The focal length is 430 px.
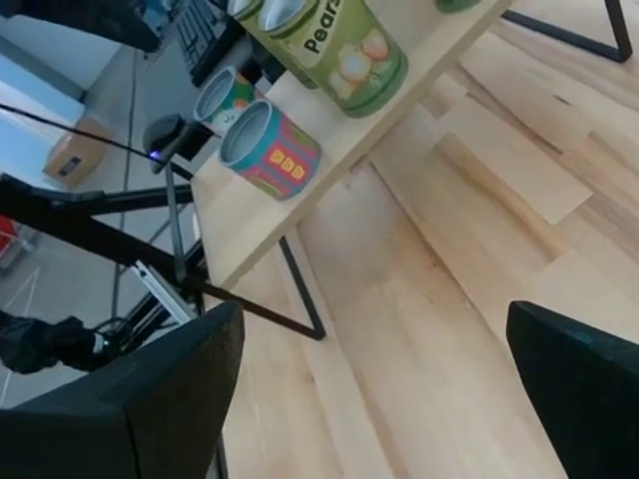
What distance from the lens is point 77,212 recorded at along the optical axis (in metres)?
0.57

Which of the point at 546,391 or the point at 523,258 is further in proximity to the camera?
the point at 523,258

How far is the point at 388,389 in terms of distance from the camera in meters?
0.40

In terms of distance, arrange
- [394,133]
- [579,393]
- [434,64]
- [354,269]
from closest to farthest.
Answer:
[579,393]
[434,64]
[354,269]
[394,133]

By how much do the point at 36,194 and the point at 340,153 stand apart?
407 mm

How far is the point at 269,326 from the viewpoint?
546mm

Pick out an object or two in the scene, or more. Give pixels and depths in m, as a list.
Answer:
- shelf (358, 147): 0.346 m

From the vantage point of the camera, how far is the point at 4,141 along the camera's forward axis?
4437 millimetres

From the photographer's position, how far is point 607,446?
0.07 meters

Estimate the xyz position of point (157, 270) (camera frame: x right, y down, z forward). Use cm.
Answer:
(-24.0, 4.7, 65.8)

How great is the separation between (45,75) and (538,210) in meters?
6.04

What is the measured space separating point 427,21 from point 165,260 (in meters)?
0.49

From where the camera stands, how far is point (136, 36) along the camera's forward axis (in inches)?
10.21

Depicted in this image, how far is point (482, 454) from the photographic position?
1.038ft

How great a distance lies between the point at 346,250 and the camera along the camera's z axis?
513 mm

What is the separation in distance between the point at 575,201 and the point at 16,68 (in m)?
5.91

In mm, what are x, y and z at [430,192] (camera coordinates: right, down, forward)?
(121, -51, 465)

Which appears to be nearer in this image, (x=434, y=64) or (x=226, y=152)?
(x=434, y=64)
